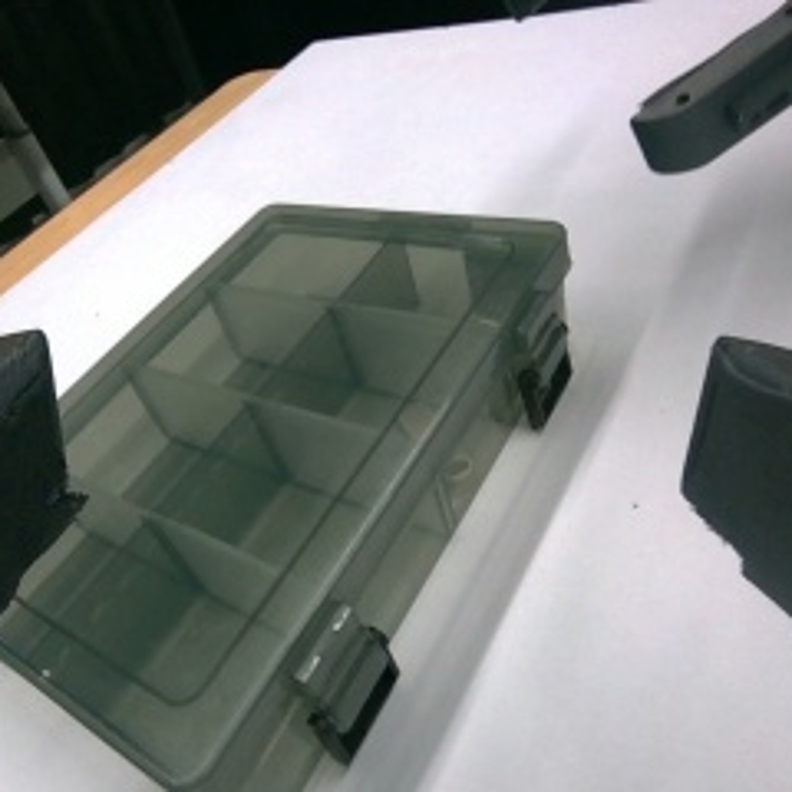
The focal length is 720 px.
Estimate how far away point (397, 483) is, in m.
0.178
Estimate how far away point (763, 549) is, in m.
0.080
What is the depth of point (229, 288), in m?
0.278
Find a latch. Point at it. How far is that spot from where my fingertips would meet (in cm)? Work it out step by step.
Where the fingertips would meet: pixel (387, 409), depth ≈ 11.2 cm
Latch: pixel (344, 671), depth ≈ 16.2 cm
Forward = object depth - fingertip depth = 16.2 - 11.2 = 5.0 cm
Right of the fingertips ≈ -0.5 cm
Down from the fingertips ≈ 6.0 cm
Distance = √(forward² + right² + down²) = √(5.0² + (-0.5)² + 6.0²) = 7.8 cm
